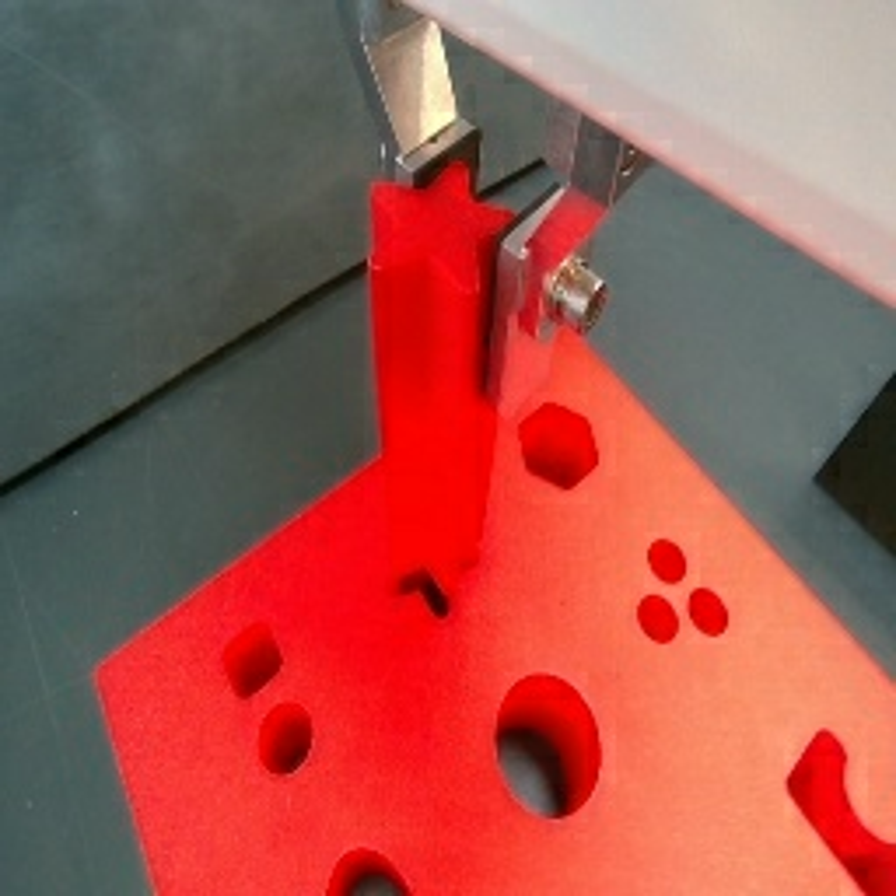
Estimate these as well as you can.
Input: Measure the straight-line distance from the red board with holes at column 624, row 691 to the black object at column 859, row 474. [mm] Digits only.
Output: 180
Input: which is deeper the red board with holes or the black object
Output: black object
